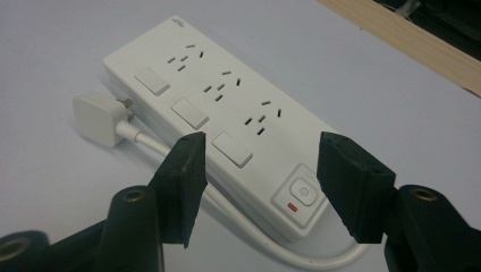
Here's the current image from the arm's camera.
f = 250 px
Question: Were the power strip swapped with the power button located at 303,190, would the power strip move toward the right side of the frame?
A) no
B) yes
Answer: B

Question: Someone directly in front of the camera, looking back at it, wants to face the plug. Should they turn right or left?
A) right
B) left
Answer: A

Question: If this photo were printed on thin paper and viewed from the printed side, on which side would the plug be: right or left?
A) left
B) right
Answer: A

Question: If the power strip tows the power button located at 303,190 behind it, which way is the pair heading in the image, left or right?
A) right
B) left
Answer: B

